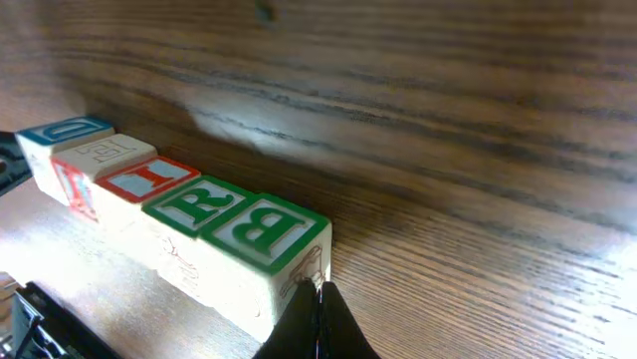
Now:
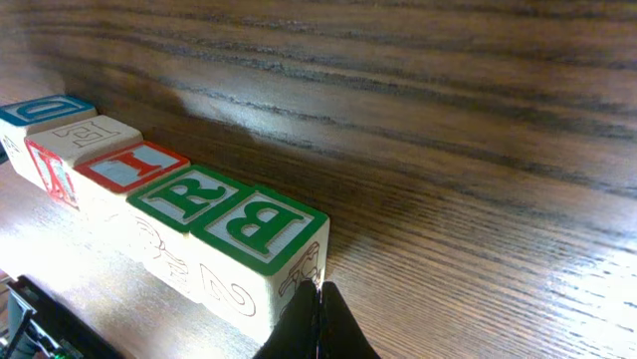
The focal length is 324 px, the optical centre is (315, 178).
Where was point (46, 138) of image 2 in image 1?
[69, 155]
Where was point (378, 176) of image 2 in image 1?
[374, 197]
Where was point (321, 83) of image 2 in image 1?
[323, 114]
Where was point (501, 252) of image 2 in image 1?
[485, 269]
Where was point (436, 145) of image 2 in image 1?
[425, 172]
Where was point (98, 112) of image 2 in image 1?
[116, 131]
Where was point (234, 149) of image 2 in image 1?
[242, 168]
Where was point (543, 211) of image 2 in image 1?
[521, 233]
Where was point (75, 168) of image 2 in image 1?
[95, 181]
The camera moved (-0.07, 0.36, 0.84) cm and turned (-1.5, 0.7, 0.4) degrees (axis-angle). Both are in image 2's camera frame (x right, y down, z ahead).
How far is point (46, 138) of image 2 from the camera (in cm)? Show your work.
Same point in image 1: (69, 155)
Lens distortion: small
With the camera's turn undone = (69, 155) rotated by (1.5, -0.7, -0.4) degrees = (62, 148)
Shift in x = 62 - 46 = 16 px
Pixels from centre = 62 - 315 = -253 px
Depth = (focal length · move right - pixels from centre · move ahead) / shift = (324 · (-0.07) - (-253) · 0.84) / 16 = (-22.68 - (-212.52)) / 16 = 189.84 / 16 = 11.9 cm
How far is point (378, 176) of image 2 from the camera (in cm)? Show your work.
Same point in image 1: (374, 197)
Lens distortion: small
With the camera's turn undone = (374, 197) rotated by (1.5, -0.7, -0.4) degrees = (370, 188)
Shift in y = 188 - 176 = 12 px
Pixels from centre = 188 - 178 = 10 px
Depth = (focal length · move down - pixels from centre · move ahead) / shift = (324 · 0.36 - 10 · 0.84) / 12 = (116.64 - 8.4) / 12 = 108.24 / 12 = 9.0 cm
